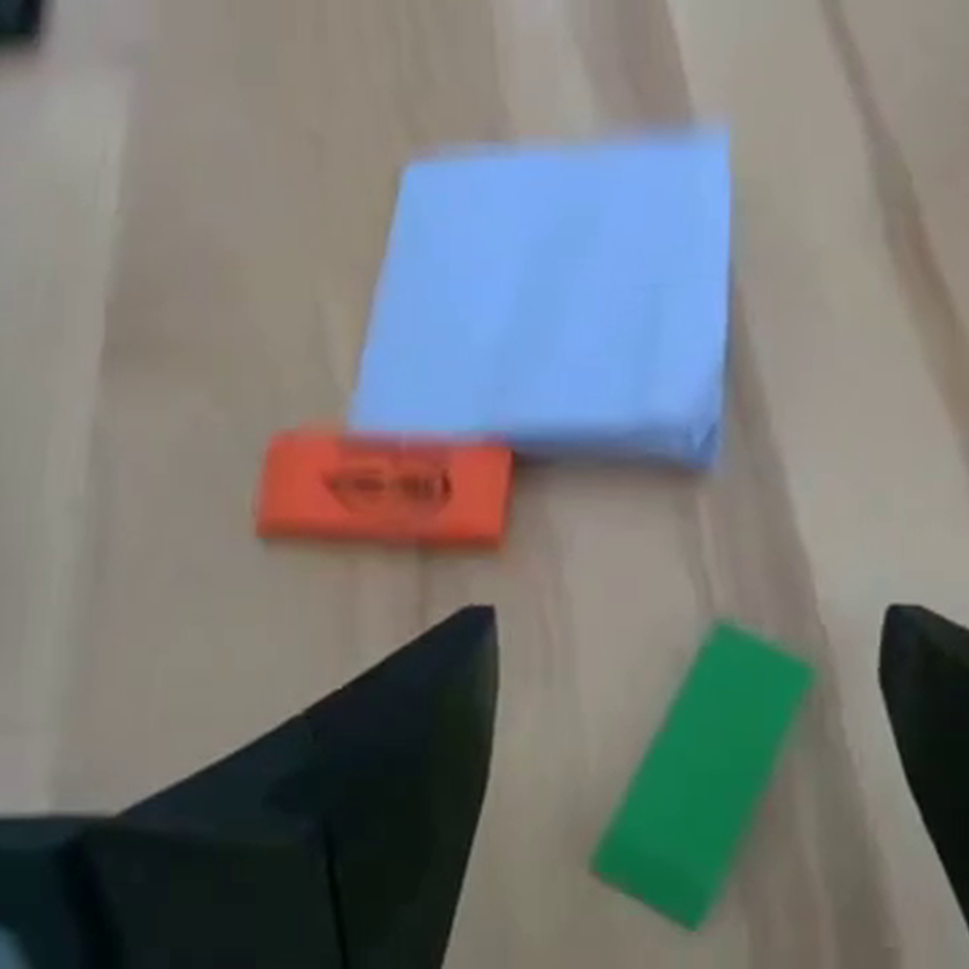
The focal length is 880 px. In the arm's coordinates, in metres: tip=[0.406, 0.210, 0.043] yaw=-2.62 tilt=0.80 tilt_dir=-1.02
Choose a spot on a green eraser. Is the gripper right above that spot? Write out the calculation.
Green eraser: pixel (701, 768)
Where the gripper would land: (674, 708)
Offset right in the picture ≈ 0.005 m
Offset up in the picture ≈ -0.010 m
Picture right, in the arm's axes = (cos(yaw), sin(yaw)) = (cos(-2.62), sin(-2.62)) = (-0.867, -0.498)
Picture up, in the arm's axes = (-sin(yaw), cos(yaw)) = (0.498, -0.867)
Move = offset right * picture right + offset up * picture up = 0.005 * (-0.867, -0.498) + (-0.010) * (0.498, -0.867) = (-0.009, 0.006) m
New position = tip + move = (0.406, 0.210) + (-0.009, 0.006) = (0.397, 0.216) m
Length of the move = sqrt((-0.009)^2 + 0.006^2) = 0.011 m
Lined up (within 0.02 m)? 0.011 < 0.02, so yes
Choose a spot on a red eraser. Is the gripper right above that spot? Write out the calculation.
Red eraser: pixel (386, 491)
Where the gripper would land: (674, 708)
Offset right in the picture ≈ -0.054 m
Offset up in the picture ≈ 0.041 m
Picture right, in the arm's axes = (cos(yaw), sin(yaw)) = (cos(-2.62), sin(-2.62)) = (-0.867, -0.498)
Picture up, in the arm's axes = (-sin(yaw), cos(yaw)) = (0.498, -0.867)
Move = offset right * picture right + offset up * picture up = -0.054 * (-0.867, -0.498) + 0.041 * (0.498, -0.867) = (0.067, -0.009) m
New position = tip + move = (0.406, 0.210) + (0.067, -0.009) = (0.473, 0.201) m
Length of the move = sqrt(0.067^2 + (-0.009)^2) = 0.068 m
Lined up (within 0.02 m)? 0.068 >= 0.02, so no
